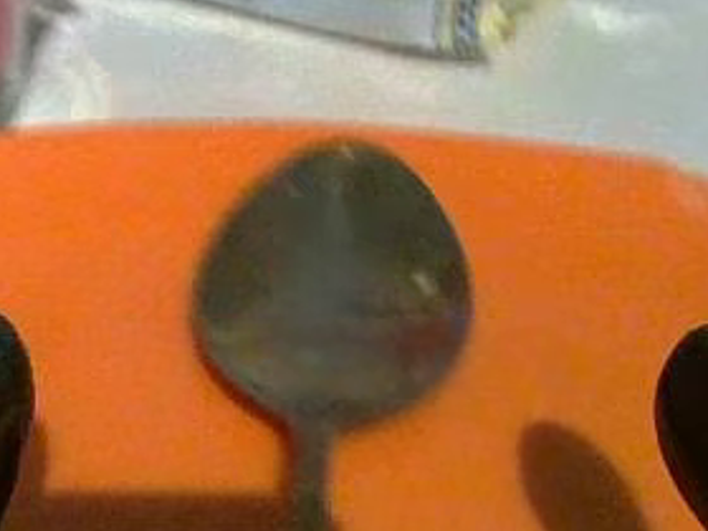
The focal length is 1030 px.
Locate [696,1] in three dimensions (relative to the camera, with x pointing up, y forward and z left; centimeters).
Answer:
(7.1, 28.1, -9.1)

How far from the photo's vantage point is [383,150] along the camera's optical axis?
15.9cm

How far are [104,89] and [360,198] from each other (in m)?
0.099

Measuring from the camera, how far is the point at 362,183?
149 mm

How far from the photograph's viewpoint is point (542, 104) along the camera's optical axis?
231mm

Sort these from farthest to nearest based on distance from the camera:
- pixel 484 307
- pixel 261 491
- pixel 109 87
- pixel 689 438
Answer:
1. pixel 109 87
2. pixel 484 307
3. pixel 261 491
4. pixel 689 438

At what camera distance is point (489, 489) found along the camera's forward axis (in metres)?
0.124

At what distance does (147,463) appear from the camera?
122 mm

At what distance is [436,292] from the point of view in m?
0.140

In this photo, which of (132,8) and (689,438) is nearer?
(689,438)

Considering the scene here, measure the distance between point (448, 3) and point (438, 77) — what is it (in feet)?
0.055

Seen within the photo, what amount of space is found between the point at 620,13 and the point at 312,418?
190 millimetres

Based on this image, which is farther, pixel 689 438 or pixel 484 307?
pixel 484 307

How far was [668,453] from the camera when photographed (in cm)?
10.4

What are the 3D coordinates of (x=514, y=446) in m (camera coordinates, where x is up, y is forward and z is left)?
(-0.023, 0.129, -0.020)

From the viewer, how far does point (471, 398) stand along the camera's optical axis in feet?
0.441

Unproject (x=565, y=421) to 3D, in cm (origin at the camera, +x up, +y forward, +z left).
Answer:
(-2.0, 13.3, -2.7)

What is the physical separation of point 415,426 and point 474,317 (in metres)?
0.022

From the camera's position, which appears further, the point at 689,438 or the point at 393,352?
the point at 393,352

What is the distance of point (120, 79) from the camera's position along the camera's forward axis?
226 mm

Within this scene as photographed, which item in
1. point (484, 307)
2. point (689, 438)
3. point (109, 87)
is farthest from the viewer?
point (109, 87)
